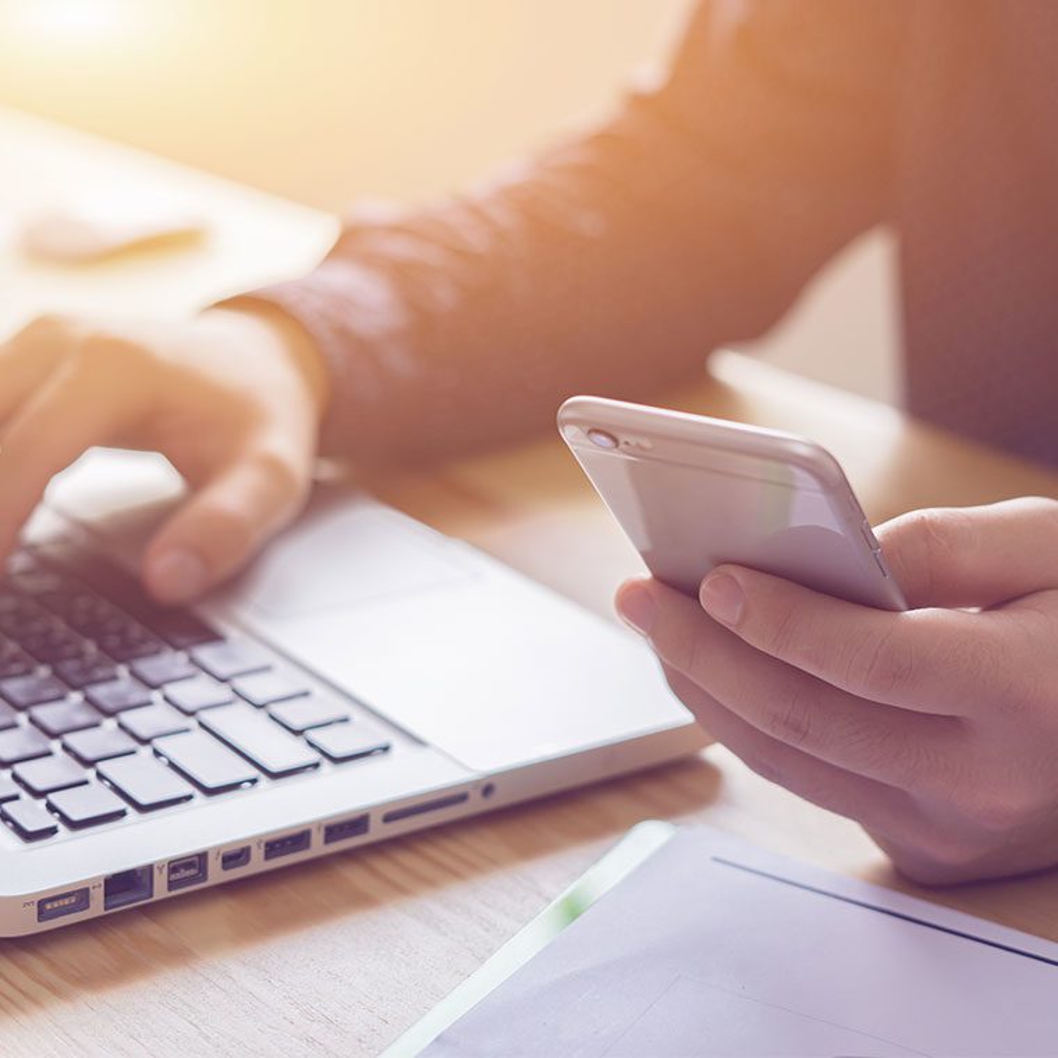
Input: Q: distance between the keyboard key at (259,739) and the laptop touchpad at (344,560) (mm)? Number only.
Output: 143
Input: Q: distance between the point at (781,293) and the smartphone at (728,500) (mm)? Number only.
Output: 451
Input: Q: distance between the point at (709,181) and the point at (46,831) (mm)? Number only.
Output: 475
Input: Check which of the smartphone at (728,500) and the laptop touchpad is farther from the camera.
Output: laptop touchpad
